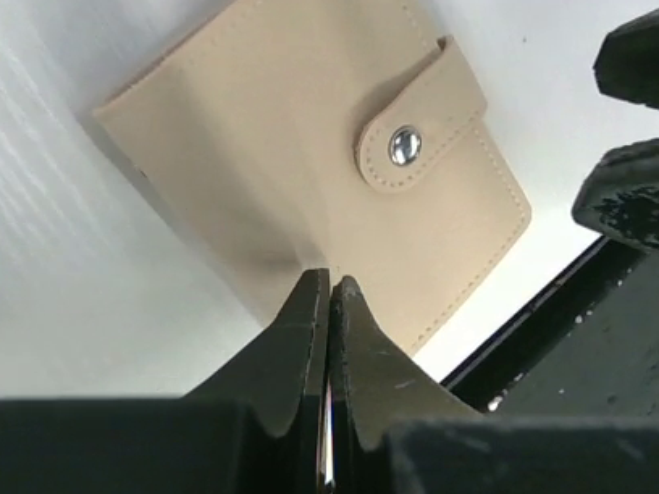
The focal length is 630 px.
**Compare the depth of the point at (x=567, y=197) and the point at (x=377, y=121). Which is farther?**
The point at (x=567, y=197).

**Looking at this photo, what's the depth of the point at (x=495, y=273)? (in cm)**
About 20.9 cm.

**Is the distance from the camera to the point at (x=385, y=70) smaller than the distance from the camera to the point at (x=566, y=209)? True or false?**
True.

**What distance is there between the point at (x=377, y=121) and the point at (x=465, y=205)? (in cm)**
About 4.0 cm.

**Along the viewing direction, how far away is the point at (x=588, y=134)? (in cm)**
About 21.6 cm.

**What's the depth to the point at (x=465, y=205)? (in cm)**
About 17.3 cm.

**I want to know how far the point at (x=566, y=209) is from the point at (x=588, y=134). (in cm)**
About 2.7 cm.

